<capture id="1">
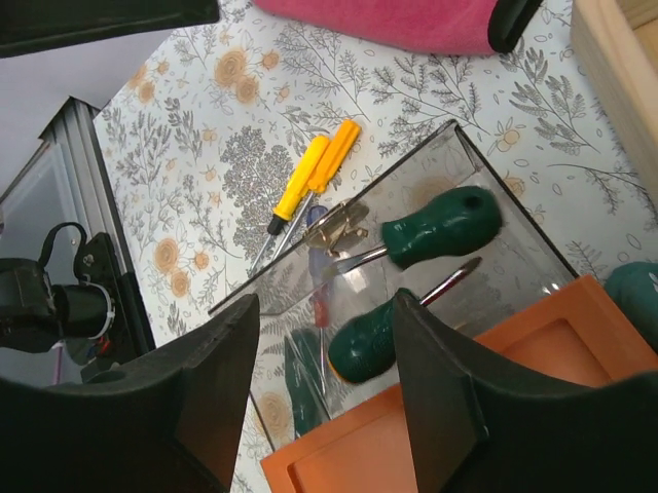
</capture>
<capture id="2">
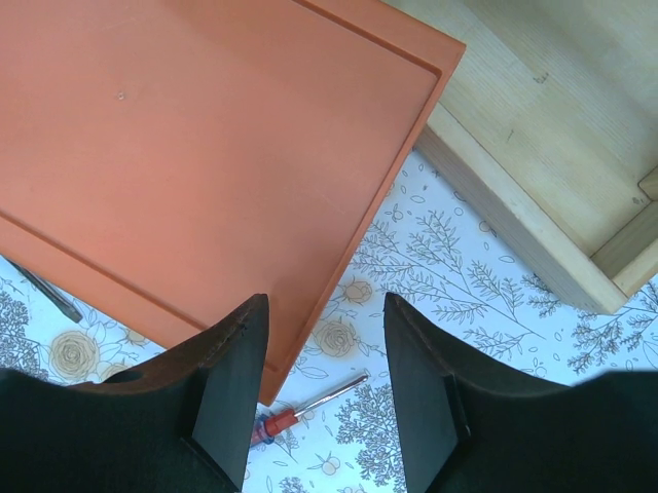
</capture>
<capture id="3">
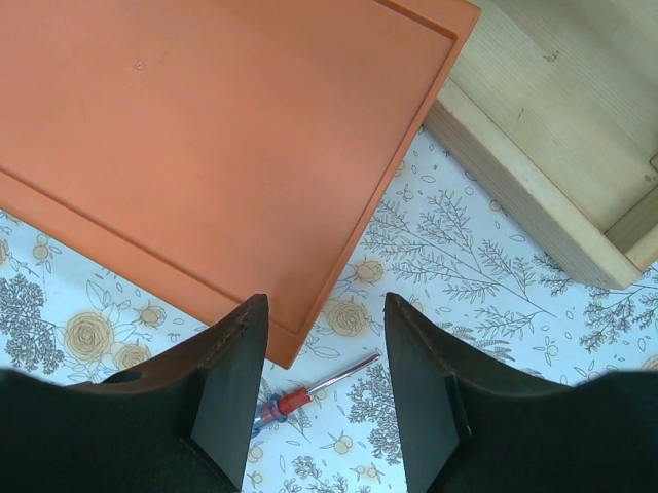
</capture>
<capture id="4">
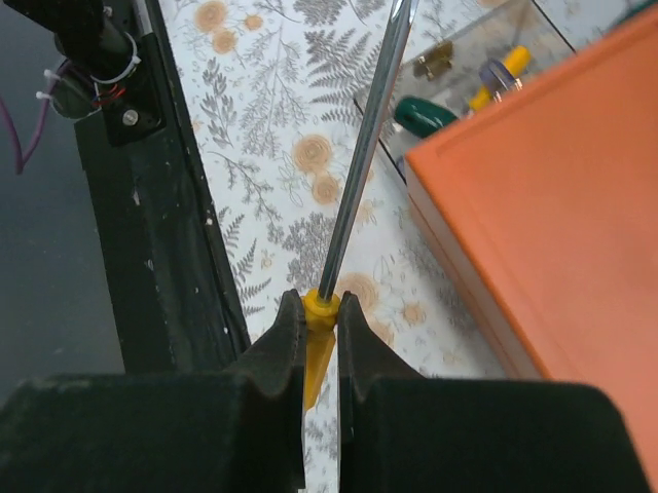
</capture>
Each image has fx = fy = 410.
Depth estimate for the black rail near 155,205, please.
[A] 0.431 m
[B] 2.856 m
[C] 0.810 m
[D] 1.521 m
A
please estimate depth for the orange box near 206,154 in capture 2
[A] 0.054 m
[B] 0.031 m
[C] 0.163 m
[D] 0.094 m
C
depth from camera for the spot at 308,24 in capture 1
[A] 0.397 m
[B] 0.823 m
A
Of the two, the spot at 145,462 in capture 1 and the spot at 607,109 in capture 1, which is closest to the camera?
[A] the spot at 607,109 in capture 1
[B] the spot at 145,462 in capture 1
B
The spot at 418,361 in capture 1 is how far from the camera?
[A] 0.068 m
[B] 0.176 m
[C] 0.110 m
C
